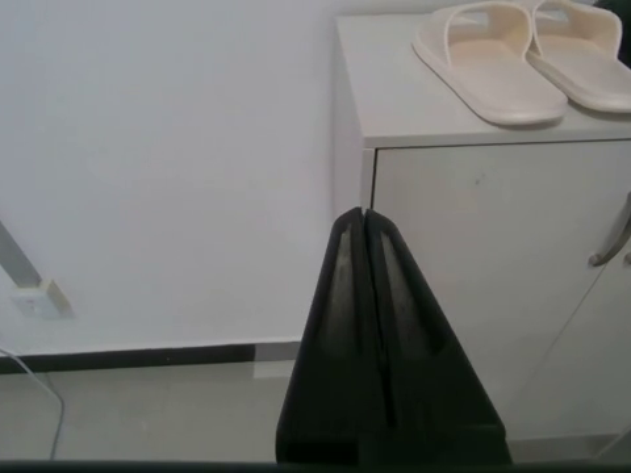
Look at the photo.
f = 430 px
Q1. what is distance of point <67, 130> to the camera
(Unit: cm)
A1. 61.4 centimeters.

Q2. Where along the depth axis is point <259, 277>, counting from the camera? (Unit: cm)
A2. It's 84.1 centimeters away.

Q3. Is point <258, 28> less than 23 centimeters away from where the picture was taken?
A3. No.

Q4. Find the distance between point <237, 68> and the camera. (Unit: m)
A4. I'd say 0.571 meters.

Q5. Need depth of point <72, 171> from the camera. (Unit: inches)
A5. That's 25.9 inches.

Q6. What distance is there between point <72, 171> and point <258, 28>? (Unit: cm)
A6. About 35.7 centimeters, straight-line.

